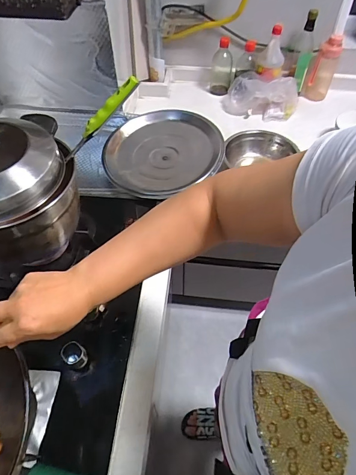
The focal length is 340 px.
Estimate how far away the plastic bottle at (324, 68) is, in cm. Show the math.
Edge pixels: (334, 34), (310, 101)
Physical size ≈ 25.4 cm
Size in pixels = sqrt((334 - 310)^2 + (101 - 34)^2) = 71 px
Distance = focal length * physical size / size in pixels = 340 * 25.4 / 71 = 121.6 cm
